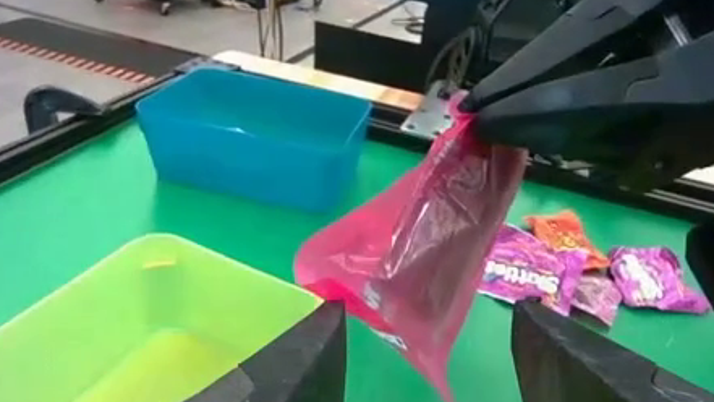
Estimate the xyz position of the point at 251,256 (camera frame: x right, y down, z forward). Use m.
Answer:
(-0.080, 0.043, 0.402)

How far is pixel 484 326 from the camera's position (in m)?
0.359

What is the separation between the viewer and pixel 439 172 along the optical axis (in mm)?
127

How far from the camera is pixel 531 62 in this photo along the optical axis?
5.21 inches

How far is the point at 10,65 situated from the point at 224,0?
5.998 ft

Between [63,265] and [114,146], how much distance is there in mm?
178

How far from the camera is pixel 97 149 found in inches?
20.29

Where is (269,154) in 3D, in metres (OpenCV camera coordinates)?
(-0.070, -0.037, 0.433)

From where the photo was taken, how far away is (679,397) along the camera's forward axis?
62 mm

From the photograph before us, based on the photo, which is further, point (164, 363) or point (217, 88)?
point (217, 88)

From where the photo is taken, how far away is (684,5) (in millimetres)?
145

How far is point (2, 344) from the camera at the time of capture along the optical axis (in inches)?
9.37

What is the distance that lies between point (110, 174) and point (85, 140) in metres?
0.073

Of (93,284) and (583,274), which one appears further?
(583,274)

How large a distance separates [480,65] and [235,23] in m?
3.664

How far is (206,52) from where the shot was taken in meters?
3.295

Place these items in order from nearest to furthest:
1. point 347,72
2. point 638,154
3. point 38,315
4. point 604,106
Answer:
point 604,106 → point 638,154 → point 38,315 → point 347,72
